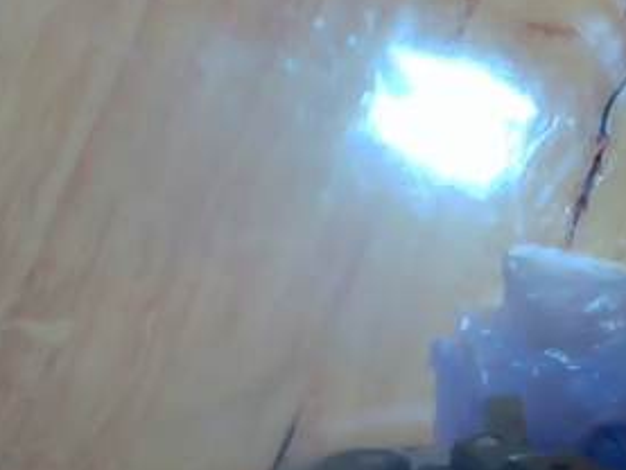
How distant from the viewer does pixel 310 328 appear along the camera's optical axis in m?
0.338

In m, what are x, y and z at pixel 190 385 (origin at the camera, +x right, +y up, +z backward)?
(-0.039, -0.049, -0.349)

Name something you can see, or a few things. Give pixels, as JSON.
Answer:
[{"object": "bag", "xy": [590, 362]}]

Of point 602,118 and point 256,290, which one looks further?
point 256,290

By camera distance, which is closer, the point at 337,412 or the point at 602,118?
the point at 602,118

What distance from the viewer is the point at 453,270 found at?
32.6 cm

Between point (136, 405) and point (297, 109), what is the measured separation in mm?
111

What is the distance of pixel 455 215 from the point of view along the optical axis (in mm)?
326

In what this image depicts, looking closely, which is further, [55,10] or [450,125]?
[55,10]

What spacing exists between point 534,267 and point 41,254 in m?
0.166

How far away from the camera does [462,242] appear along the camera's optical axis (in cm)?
32.5

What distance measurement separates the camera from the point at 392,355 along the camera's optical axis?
33.3cm

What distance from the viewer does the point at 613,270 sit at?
30.4 centimetres

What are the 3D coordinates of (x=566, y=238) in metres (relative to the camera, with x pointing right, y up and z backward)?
(0.080, -0.001, -0.317)

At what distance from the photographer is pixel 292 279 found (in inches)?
13.37

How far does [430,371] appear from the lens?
0.332 meters

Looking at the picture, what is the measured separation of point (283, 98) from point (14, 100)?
3.65 inches

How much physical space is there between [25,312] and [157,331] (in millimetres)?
46
